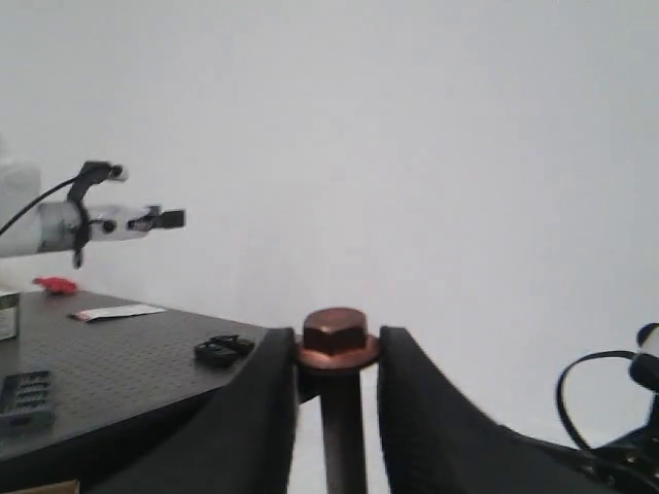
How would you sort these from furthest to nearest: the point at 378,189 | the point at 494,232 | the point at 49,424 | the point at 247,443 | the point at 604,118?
1. the point at 378,189
2. the point at 494,232
3. the point at 604,118
4. the point at 49,424
5. the point at 247,443

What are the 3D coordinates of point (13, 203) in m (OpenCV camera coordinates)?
(-0.422, -0.029, 0.685)

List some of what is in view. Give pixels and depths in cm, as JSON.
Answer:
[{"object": "copper-coloured bolt", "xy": [335, 333], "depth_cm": 11.0}]

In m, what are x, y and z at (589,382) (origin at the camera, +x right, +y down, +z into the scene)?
(0.383, 0.233, 0.759)

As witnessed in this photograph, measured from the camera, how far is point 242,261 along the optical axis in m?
1.226

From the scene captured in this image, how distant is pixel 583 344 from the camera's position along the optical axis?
78.1 centimetres

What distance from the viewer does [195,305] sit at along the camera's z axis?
1.343 m

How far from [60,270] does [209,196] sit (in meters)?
0.796

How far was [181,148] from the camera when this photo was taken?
1.333 meters

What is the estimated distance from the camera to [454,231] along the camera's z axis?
0.898 m

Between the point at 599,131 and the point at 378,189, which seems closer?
the point at 599,131

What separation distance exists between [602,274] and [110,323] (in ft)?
3.427

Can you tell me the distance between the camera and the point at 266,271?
3.864 ft

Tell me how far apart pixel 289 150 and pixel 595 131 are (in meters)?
0.599

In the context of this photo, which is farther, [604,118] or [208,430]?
[604,118]

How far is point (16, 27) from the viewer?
1816mm

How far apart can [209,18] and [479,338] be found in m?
0.961

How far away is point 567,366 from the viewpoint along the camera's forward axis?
0.770m
